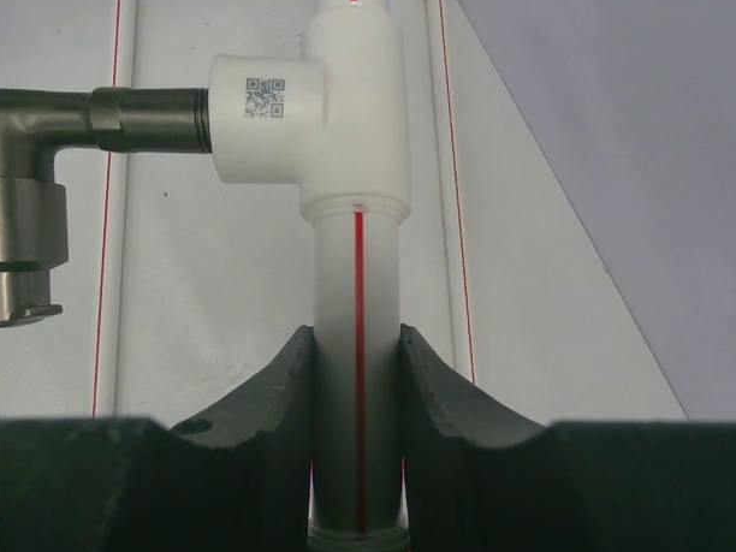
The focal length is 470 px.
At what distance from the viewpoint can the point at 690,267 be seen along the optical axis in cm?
50.0

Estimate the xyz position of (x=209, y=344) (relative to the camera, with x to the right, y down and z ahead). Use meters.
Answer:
(-0.162, 0.070, 0.476)

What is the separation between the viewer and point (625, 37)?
460 mm

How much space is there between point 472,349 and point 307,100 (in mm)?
455

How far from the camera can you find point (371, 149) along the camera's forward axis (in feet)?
0.415

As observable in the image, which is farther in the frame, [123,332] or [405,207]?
[123,332]

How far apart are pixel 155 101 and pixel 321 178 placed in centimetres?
5.2

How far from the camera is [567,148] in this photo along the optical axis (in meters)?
0.577

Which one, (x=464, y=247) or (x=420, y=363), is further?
(x=464, y=247)

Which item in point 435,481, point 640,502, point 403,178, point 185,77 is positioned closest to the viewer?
point 640,502

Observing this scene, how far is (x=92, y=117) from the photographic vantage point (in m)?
0.129

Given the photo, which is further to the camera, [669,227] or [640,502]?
[669,227]

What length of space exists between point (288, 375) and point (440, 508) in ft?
0.154

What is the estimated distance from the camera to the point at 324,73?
0.129 metres

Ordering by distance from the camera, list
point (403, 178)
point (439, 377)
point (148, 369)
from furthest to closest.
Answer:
point (148, 369) > point (403, 178) > point (439, 377)

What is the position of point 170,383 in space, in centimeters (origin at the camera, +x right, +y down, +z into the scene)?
(-19.6, 10.6, 46.0)

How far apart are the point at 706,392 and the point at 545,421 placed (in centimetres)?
19.3

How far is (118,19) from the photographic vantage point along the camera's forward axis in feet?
1.715

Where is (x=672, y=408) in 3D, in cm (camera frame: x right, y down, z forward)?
(37.9, 16.5, 57.9)

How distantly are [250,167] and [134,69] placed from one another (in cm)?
49.4

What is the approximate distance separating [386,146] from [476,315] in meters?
0.445

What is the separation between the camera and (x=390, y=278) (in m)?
0.128

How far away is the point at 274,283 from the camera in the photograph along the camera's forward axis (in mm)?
504
